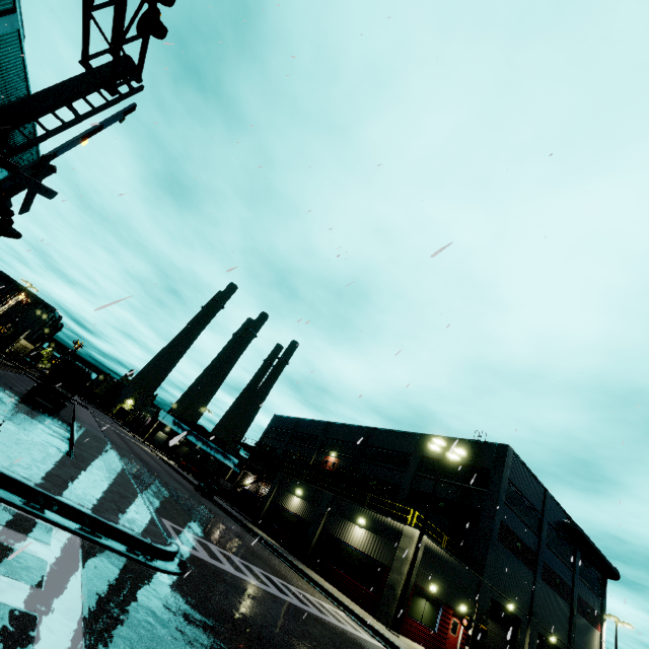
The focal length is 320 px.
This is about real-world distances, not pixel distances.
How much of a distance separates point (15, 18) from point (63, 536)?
85.6ft

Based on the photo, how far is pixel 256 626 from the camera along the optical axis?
6980 millimetres

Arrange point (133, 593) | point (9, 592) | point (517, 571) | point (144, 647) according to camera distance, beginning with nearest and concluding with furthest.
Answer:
point (9, 592)
point (144, 647)
point (133, 593)
point (517, 571)

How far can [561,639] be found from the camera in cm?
2788

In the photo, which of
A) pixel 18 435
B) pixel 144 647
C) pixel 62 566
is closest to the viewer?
pixel 144 647

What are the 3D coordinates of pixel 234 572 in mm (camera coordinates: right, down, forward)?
(-2854, 7885, 10320)

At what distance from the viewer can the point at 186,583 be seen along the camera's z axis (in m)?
6.92

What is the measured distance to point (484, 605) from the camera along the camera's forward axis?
2189cm

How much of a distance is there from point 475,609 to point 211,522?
13.4 m

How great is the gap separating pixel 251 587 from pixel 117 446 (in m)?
23.0

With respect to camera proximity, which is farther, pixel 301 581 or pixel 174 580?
pixel 301 581

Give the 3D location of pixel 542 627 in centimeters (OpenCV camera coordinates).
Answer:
(1763, 2453, 2630)

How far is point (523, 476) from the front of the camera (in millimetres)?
28359

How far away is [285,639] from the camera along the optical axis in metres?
7.29

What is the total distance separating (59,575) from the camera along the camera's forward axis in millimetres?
4426

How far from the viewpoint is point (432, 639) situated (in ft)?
61.9

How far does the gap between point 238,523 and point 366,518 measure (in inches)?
403

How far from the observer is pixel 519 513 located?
27.2 metres

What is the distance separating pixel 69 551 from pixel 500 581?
29430mm

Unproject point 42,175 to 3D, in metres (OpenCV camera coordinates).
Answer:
(-6.18, -3.25, 7.10)

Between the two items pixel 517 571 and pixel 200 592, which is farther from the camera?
pixel 517 571

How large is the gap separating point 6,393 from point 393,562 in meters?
25.0
